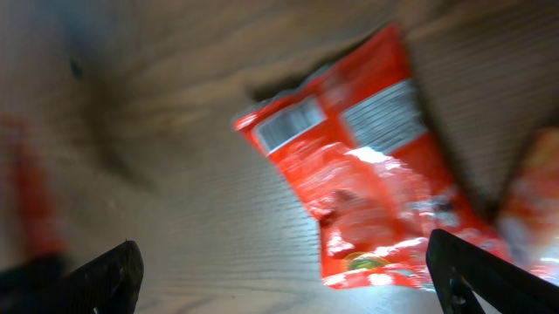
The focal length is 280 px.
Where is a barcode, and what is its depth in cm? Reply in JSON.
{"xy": [300, 117], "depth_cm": 16.8}
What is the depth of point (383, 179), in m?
0.16
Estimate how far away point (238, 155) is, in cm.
22.8
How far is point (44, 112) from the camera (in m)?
0.28
